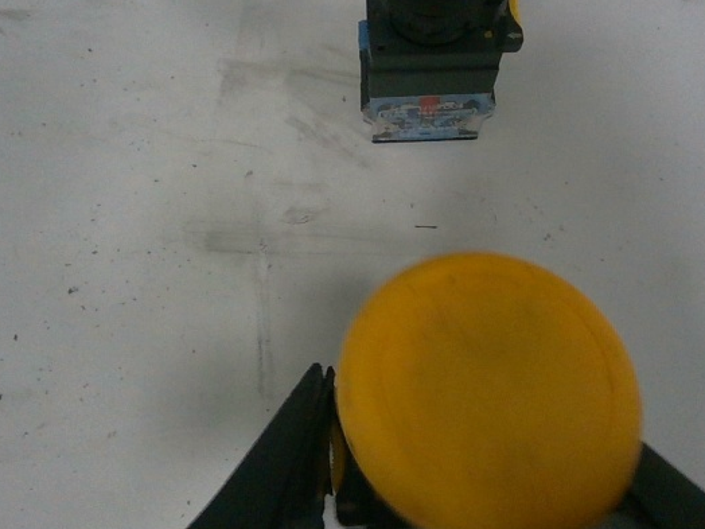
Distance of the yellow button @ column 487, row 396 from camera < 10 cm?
yes
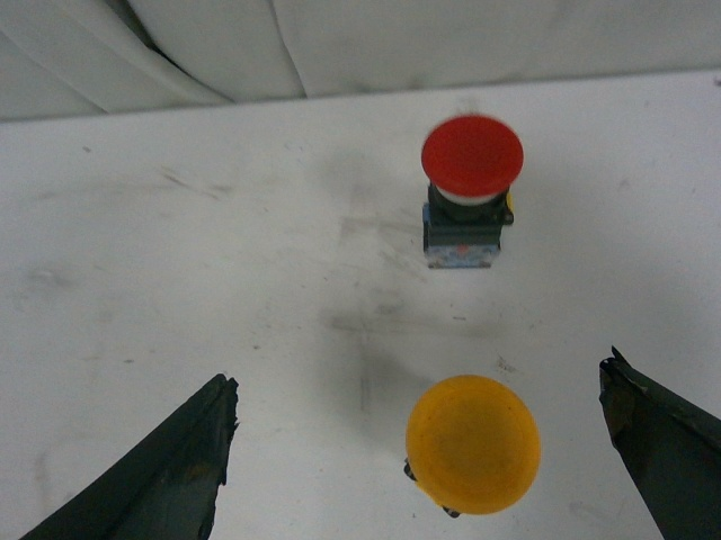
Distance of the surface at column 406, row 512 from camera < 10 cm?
no
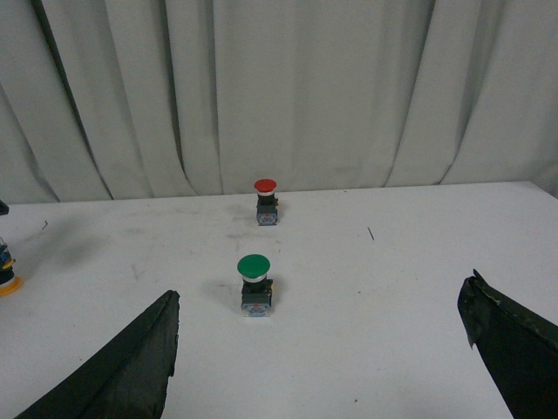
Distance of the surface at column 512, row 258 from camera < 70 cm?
yes
